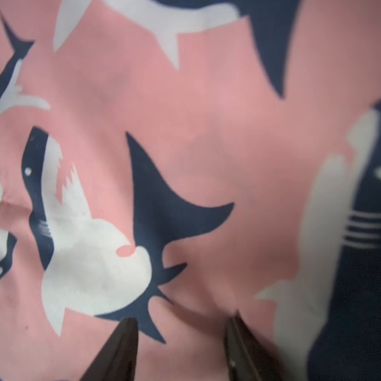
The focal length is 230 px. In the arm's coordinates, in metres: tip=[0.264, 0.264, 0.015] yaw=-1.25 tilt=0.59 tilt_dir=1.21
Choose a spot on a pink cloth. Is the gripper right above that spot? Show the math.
Pink cloth: at (207, 135)
Where the gripper would land: (189, 318)
Error right in the image ≈ 0.008 m
Error up in the image ≈ 0.072 m
Image right, in the arm's axes = (cos(yaw), sin(yaw)) = (cos(-1.25), sin(-1.25)) = (0.315, -0.949)
Image up, in the arm's axes = (-sin(yaw), cos(yaw)) = (0.949, 0.315)
Move = error right × image right + error up × image up = 0.008 × (0.315, -0.949) + 0.072 × (0.949, 0.315) = (0.071, 0.015) m
Goal = tip + move = (0.264, 0.264) + (0.071, 0.015) = (0.335, 0.279) m
Length of the move = √(0.071² + 0.015²) = 0.073 m
Lined up (within 0.02 m)? 0.073 ≥ 0.02, so no
